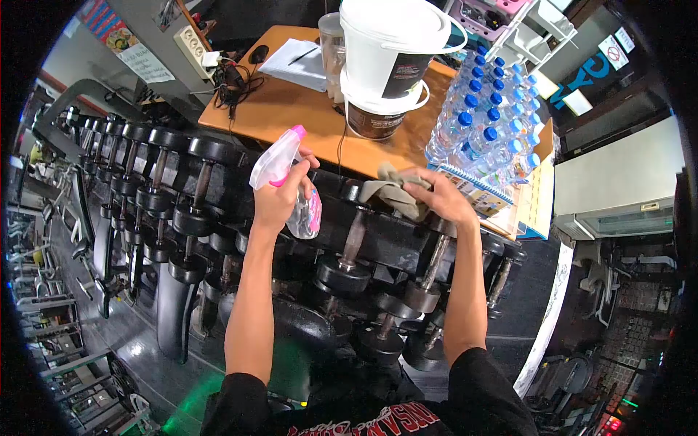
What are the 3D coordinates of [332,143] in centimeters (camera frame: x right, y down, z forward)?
(-4.6, -23.3, 61.8)

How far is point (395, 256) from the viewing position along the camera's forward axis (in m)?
0.538

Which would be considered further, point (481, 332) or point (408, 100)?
point (408, 100)

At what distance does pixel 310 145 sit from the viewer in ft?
2.021

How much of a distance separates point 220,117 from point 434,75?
783 millimetres

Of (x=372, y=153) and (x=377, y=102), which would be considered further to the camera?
(x=372, y=153)

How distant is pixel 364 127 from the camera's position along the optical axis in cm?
55.4

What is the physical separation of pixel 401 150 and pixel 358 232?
312 millimetres

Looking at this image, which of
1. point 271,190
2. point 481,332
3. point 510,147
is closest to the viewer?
point 271,190

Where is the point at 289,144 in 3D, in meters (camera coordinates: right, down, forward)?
(-0.068, -0.091, 0.239)

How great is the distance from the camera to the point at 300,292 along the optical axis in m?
0.831

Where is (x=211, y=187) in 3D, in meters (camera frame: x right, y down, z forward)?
(-0.375, -0.098, 0.521)

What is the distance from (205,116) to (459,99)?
819mm

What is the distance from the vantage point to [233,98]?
0.615 meters

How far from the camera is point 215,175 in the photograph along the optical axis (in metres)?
0.529

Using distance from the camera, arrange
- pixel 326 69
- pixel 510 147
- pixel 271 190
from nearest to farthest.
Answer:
pixel 271 190 → pixel 510 147 → pixel 326 69

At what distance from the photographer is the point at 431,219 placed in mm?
518

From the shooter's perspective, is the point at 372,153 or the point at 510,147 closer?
the point at 510,147

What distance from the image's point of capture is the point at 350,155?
23.87 inches

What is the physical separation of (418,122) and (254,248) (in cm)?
61.1

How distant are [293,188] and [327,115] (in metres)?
0.460

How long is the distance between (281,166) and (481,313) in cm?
38.3

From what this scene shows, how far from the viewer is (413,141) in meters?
0.622
